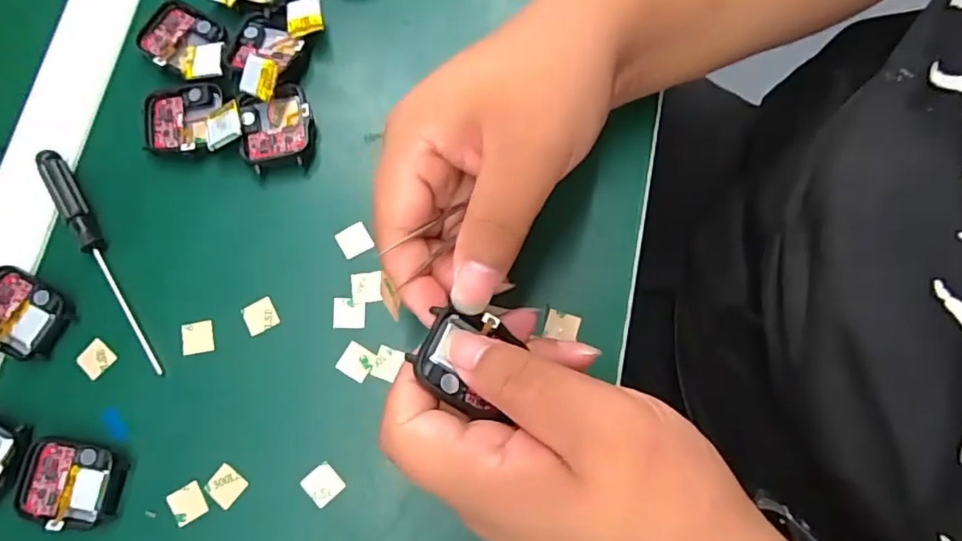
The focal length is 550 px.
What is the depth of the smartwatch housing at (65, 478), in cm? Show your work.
Edge pixels: (20, 484), (124, 484)
True size parallel to the image plane ≈ 4.8 cm
Size in the image = 124 - 20 = 104 px
Distance from the camera = focal length · true size / size in the image = 550 · 4.8 / 104 = 25.4 cm
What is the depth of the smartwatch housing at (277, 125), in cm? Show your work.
Edge pixels: (277, 87), (277, 167)
True size parallel to the image plane ≈ 4.2 cm
Size in the image = 167 - 87 = 80 px
Distance from the camera = focal length · true size / size in the image = 550 · 4.2 / 80 = 28.9 cm
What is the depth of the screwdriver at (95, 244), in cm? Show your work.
Edge pixels: (44, 150), (157, 374)
True size parallel to the image plane ≈ 12.6 cm
Size in the image = √((157 - 44)² + (374 - 150)²) = 251 px
Distance from the camera = focal length · true size / size in the image = 550 · 12.6 / 251 = 27.6 cm
